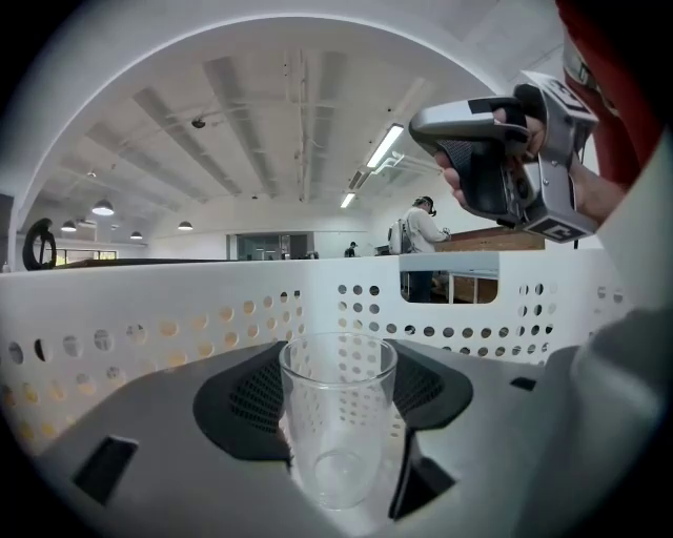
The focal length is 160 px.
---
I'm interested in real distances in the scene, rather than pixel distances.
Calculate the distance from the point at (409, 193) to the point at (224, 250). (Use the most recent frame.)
6.96 m
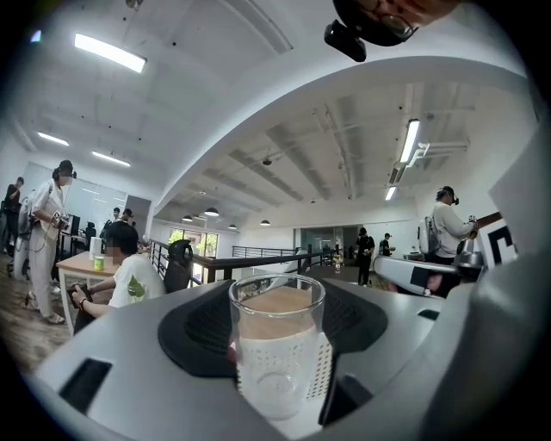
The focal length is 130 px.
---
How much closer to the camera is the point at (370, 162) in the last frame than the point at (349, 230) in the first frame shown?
3.51 m
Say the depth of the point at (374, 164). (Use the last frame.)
3.18 m
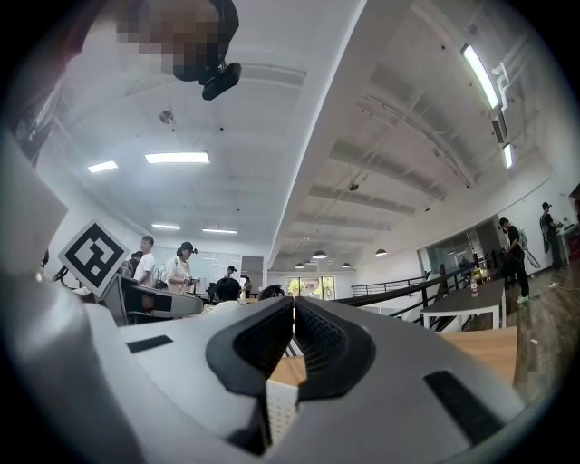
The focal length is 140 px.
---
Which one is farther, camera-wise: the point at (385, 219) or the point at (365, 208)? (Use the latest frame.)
the point at (385, 219)
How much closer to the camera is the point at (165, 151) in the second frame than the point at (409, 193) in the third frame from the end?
1.20 m
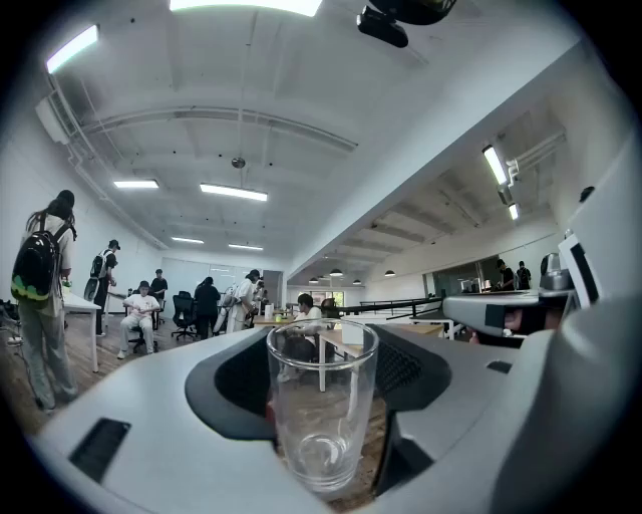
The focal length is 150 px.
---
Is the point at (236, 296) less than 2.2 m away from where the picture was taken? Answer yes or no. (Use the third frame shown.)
yes
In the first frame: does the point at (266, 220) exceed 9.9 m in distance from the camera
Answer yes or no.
no
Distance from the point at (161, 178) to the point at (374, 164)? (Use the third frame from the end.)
7.18 m
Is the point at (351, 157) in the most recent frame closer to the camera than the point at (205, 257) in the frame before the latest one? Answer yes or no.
yes
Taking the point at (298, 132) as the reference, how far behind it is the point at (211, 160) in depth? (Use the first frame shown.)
0.54 m
